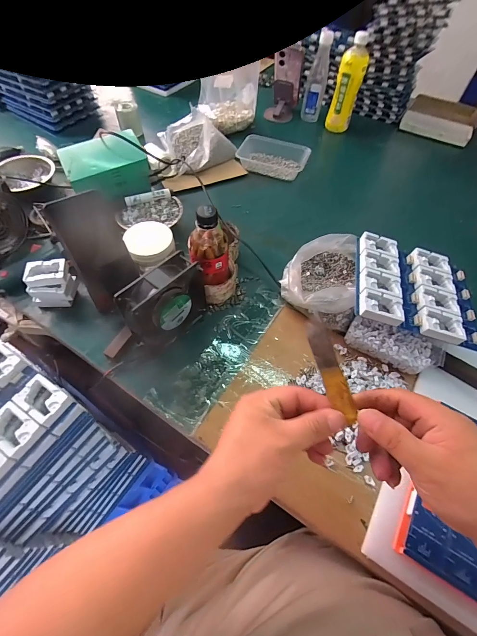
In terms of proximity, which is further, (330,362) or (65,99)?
(65,99)

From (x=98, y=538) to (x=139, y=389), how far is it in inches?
8.41

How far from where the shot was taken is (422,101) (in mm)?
938

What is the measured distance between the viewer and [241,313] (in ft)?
1.674

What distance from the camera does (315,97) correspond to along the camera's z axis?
0.800 metres

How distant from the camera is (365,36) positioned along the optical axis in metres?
0.680

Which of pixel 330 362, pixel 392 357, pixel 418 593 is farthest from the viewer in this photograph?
pixel 392 357

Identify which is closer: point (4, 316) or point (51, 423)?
point (51, 423)

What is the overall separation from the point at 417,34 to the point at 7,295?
3.417 feet

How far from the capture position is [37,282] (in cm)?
45.9

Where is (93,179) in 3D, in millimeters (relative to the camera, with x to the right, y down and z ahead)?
(-261, -250, 536)

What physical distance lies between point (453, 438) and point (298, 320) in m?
0.302

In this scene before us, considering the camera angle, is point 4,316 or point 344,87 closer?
point 4,316

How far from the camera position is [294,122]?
2.847 ft

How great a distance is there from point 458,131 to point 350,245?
0.649m

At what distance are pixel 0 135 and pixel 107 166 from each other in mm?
505

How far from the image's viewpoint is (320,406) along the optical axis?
0.265 meters

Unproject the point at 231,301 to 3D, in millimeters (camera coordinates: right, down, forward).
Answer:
(-13, -29, 518)

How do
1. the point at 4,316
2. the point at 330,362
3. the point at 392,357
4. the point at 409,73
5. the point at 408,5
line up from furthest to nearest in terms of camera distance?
the point at 409,73 > the point at 408,5 > the point at 4,316 > the point at 392,357 > the point at 330,362

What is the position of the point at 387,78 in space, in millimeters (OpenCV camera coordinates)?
(393, -632, 787)

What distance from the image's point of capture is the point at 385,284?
0.447 m

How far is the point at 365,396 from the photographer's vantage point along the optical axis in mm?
269

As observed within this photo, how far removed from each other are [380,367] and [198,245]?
1.085 feet
